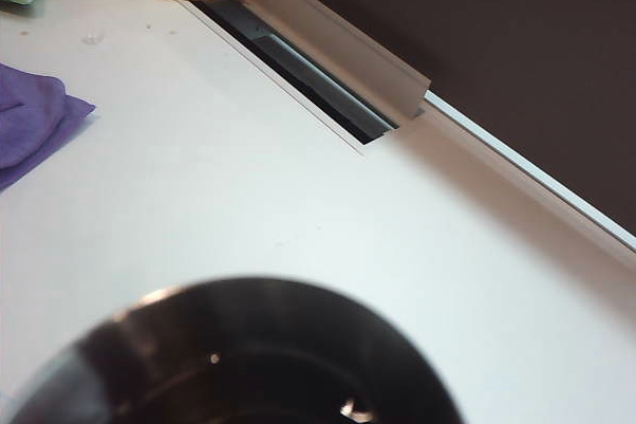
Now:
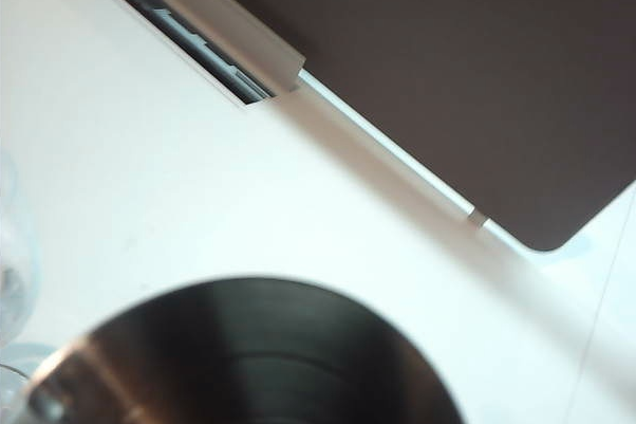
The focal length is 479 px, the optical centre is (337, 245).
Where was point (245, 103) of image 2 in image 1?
[363, 142]
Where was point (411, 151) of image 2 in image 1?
[567, 184]
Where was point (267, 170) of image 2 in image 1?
[389, 227]
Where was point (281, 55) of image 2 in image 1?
[403, 79]
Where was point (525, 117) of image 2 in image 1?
out of view
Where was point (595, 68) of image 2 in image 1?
out of view
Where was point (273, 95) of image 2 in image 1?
[394, 126]
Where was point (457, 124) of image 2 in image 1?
[635, 152]
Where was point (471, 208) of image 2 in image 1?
out of view
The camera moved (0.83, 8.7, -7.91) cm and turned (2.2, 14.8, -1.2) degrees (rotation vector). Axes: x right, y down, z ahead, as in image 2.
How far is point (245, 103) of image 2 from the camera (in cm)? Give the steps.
Match in image 1: (363, 142)
Lens distortion: small
With the camera's turn undone = (363, 142) rotated by (-2.2, -14.8, 1.2) degrees = (240, 159)
Disparity in y = 159 - 103 = 56 px
Pixels from centre = 159 - 245 = -86 px
Depth = (focal length * move down - pixels from centre * move ahead) / disparity = (479 * 8.7 - (-86) * (-7.91)) / 56 = (4167.3 - 680.26) / 56 = 3487.04 / 56 = 62.3 cm
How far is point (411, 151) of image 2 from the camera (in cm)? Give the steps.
Match in image 1: (567, 184)
Lens distortion: small
With the camera's turn undone = (567, 184) rotated by (-2.2, -14.8, 1.2) degrees = (429, 210)
Disparity in y = 210 - 151 = 59 px
Pixels from centre = 210 - 245 = -35 px
Depth = (focal length * move down - pixels from centre * move ahead) / disparity = (479 * 8.7 - (-35) * (-7.91)) / 59 = (4167.3 - 276.85) / 59 = 3890.45 / 59 = 65.9 cm
